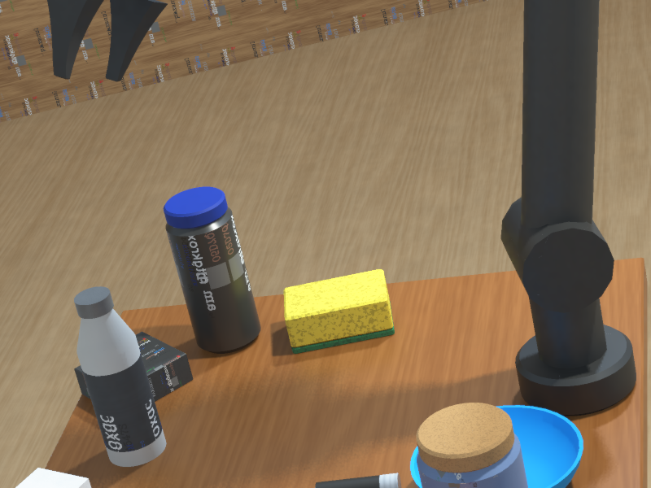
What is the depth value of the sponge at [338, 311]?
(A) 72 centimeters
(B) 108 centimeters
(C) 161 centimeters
(C)
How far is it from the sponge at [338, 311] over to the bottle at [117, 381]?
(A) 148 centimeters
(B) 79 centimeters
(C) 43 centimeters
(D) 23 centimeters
(D)
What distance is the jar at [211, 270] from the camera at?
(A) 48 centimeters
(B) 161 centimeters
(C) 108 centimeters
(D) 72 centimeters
(B)
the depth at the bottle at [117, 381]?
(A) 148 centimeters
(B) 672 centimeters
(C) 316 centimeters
(A)
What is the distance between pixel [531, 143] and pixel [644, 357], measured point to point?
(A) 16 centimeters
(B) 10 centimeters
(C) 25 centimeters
(C)
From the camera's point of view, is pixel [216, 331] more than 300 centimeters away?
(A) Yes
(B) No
(B)
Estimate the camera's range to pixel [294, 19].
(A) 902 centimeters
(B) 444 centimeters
(B)
